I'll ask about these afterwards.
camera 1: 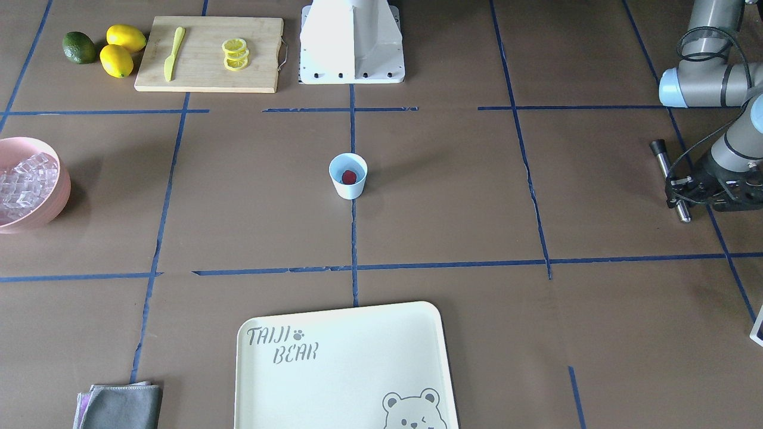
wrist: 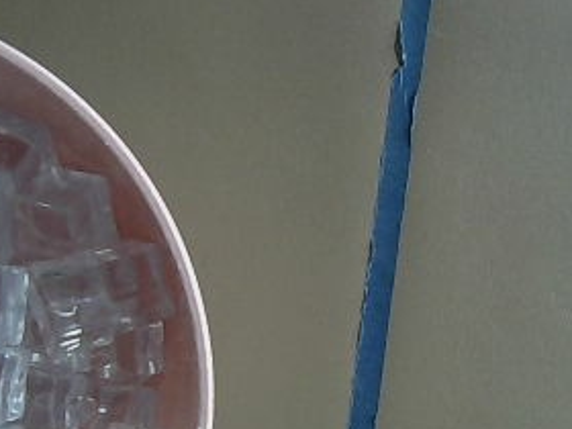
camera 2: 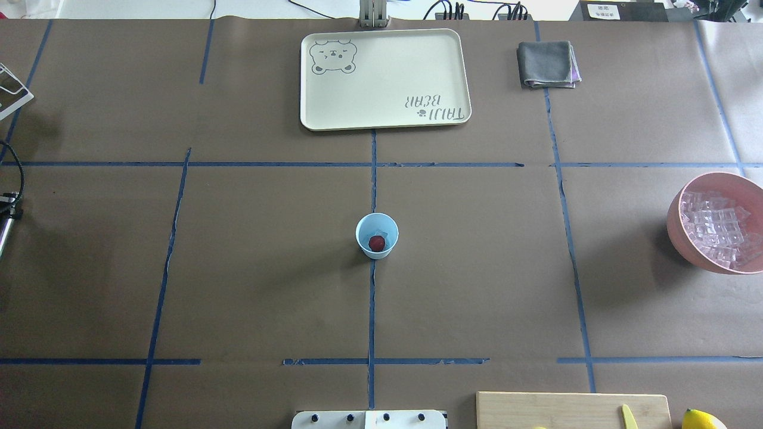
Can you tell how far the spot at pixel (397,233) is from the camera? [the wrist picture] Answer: 33.6 centimeters.
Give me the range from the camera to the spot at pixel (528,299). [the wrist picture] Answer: 33.2 centimeters.
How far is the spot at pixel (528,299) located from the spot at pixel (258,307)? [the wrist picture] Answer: 9.7 centimeters.
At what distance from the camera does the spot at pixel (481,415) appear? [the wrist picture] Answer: 33.1 centimeters.
